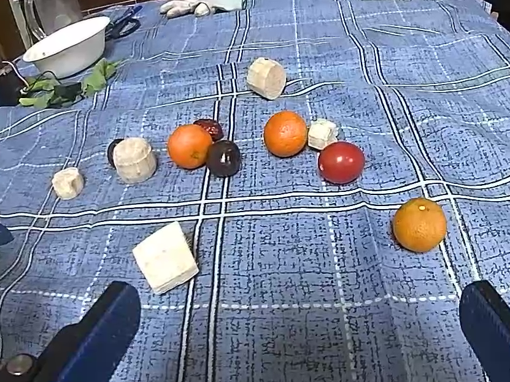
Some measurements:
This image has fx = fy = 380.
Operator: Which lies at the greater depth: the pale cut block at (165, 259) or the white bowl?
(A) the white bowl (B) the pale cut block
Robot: (A)
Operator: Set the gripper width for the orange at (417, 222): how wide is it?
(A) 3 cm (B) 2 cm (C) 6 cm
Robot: (A)
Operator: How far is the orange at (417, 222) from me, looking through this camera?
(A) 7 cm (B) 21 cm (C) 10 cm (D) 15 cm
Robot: (B)
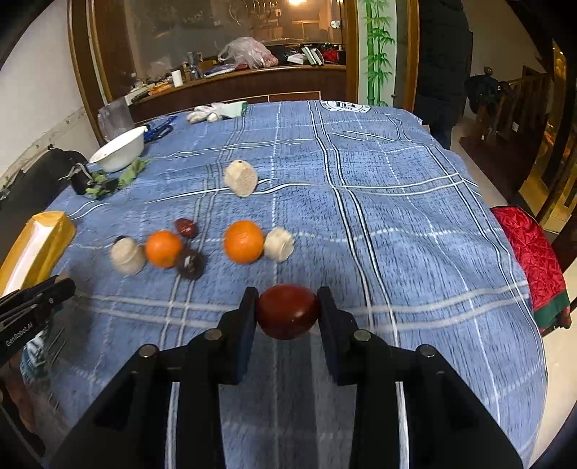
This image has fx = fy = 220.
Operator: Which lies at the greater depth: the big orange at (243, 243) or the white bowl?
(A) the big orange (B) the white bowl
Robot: (B)
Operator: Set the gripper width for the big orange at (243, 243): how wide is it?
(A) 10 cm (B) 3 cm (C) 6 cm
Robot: (B)
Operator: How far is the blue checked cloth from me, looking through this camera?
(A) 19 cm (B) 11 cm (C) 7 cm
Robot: (A)
